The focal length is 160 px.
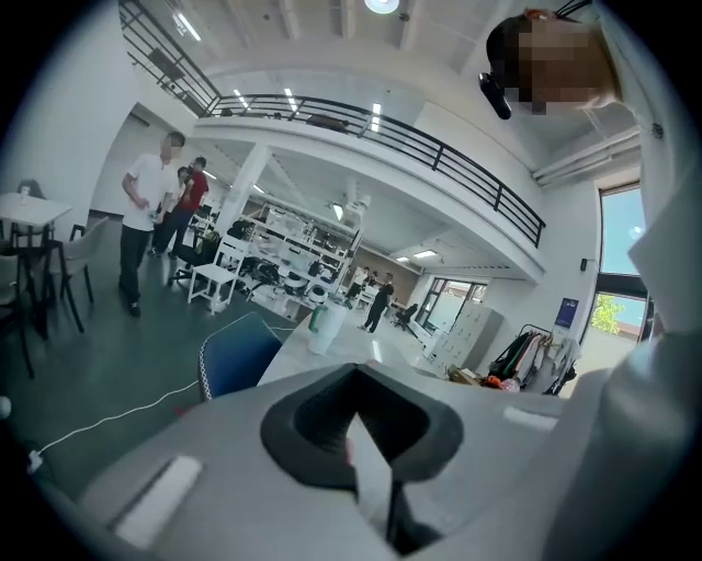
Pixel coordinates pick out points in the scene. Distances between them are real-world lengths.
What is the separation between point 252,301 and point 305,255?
3.620 ft

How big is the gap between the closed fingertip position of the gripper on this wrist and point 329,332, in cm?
51.4

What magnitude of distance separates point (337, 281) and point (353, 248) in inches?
20.25

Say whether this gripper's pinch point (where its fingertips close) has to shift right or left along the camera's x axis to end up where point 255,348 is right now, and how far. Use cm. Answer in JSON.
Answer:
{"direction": "left", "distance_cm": 32.3}

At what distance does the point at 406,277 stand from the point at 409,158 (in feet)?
13.354

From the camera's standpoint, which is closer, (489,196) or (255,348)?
(255,348)

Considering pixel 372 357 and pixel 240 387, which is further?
pixel 372 357

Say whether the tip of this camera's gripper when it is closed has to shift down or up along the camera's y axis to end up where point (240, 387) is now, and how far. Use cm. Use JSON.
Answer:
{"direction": "down", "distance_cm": 22.5}

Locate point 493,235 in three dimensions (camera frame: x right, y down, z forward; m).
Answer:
(2.156, -0.744, 2.051)

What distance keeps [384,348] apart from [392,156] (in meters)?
2.359

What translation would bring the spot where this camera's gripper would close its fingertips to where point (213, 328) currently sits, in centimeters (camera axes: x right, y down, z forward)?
(-140.3, 39.8, 125.0)

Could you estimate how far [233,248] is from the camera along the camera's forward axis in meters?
1.760

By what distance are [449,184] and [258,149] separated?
9.680 feet

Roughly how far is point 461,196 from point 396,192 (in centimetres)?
93.3

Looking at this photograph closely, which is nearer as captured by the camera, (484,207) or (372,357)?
(372,357)

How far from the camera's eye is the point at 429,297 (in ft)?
17.421

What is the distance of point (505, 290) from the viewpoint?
292.3 centimetres

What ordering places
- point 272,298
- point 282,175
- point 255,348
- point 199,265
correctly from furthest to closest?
point 282,175 > point 272,298 > point 199,265 > point 255,348

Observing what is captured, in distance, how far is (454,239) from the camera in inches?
124.98

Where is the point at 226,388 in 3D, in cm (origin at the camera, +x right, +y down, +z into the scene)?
(-30.1, 25.2, 30.3)

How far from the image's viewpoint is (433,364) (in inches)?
140.22

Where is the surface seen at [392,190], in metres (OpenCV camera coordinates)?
(0.562, -1.318, 2.130)

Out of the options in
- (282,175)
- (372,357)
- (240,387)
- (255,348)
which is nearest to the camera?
(240,387)

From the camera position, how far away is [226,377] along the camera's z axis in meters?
0.317

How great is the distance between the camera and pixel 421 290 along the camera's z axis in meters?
5.347

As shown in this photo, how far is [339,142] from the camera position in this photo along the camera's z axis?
1897 millimetres

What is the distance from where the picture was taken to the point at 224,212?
2137 millimetres
